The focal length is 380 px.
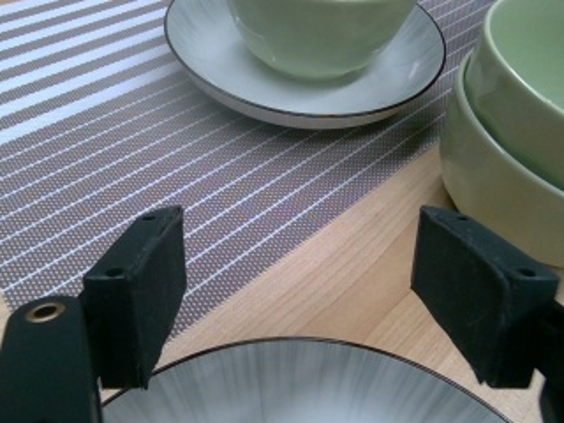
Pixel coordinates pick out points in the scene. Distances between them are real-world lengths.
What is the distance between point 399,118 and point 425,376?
0.173 metres

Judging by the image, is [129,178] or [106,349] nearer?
[106,349]

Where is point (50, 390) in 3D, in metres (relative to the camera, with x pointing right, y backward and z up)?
(-0.031, -0.049, -0.024)

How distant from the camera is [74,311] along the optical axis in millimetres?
65

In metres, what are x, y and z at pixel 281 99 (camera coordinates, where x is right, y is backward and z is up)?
(-0.001, -0.240, 0.070)

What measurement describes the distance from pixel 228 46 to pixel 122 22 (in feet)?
0.305

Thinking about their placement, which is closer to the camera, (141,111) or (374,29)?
(374,29)

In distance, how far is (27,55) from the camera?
0.253 meters

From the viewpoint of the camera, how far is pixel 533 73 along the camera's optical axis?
20.5 centimetres

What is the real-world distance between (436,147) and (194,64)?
0.158m

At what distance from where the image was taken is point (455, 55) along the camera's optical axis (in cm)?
30.1

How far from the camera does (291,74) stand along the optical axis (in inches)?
9.40

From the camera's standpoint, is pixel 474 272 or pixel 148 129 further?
pixel 148 129

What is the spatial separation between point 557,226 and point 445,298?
0.089m

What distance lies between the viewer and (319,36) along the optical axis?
20.2cm

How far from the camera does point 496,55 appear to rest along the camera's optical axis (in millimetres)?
141

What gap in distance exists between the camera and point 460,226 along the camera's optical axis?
89 millimetres

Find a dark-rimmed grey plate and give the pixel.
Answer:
(286,388)
